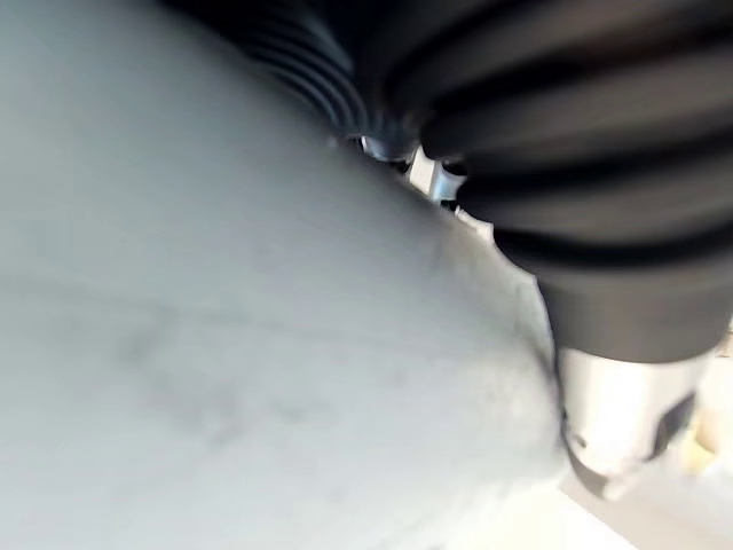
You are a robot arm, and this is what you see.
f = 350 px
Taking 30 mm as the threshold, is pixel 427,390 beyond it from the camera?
Yes
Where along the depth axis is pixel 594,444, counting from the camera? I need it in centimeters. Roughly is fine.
9 cm
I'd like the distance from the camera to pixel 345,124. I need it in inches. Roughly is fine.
3 in
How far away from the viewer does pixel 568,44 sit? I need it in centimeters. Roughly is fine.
4 cm
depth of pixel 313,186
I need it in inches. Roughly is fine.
2 in
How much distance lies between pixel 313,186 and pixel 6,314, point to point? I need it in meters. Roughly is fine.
0.04 m
